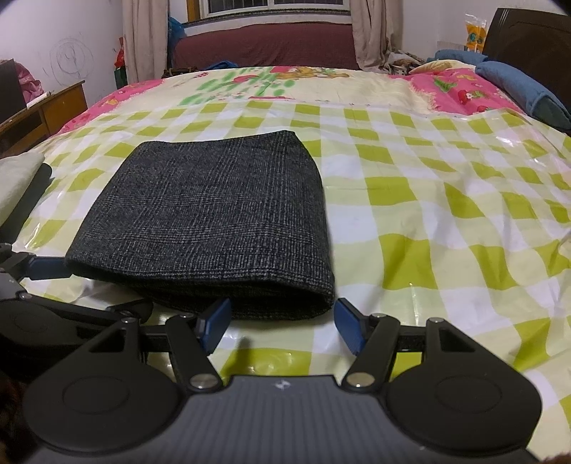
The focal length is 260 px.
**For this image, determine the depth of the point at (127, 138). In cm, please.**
The point at (127, 138) sits about 45.1 cm away.

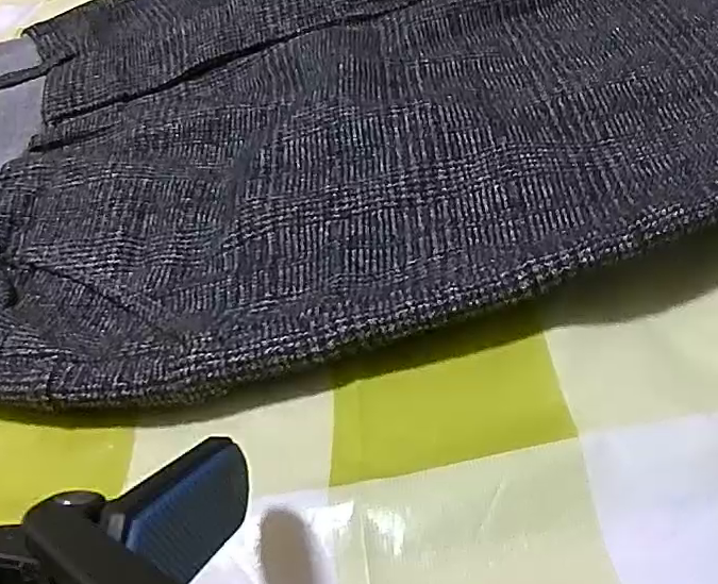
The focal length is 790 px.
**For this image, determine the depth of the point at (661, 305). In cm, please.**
The point at (661, 305) sits about 19.1 cm away.

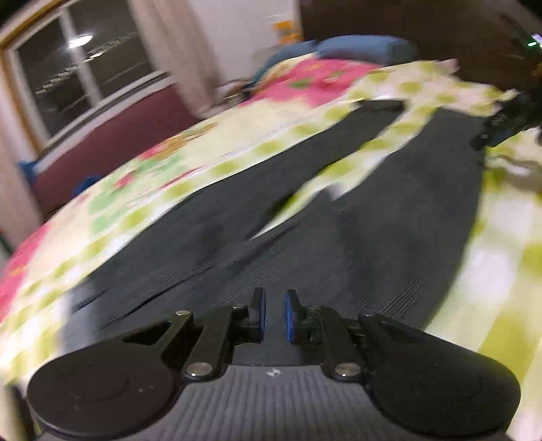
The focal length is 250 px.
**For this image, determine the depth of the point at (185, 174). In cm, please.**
The point at (185, 174) sits about 56.4 cm away.

